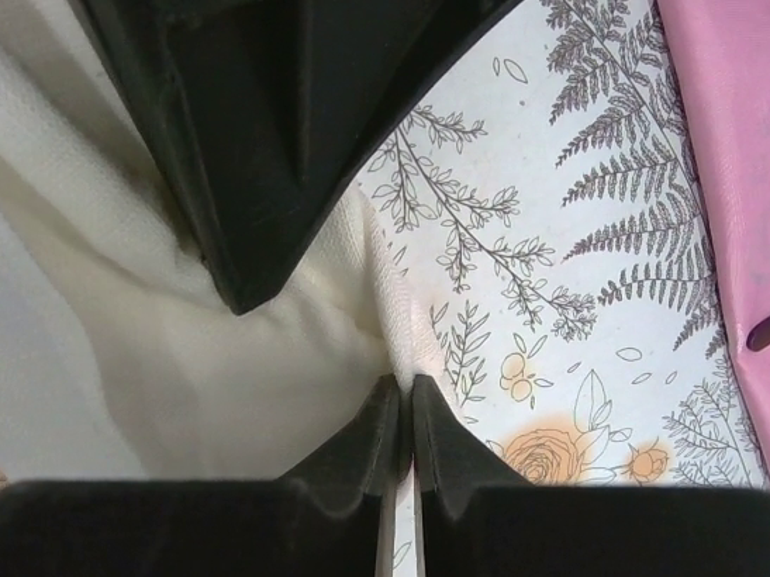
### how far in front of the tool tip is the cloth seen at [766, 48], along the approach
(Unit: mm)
About 92 mm, forward only.

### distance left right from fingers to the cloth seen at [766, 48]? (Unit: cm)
Should be 11.1 cm to the right.

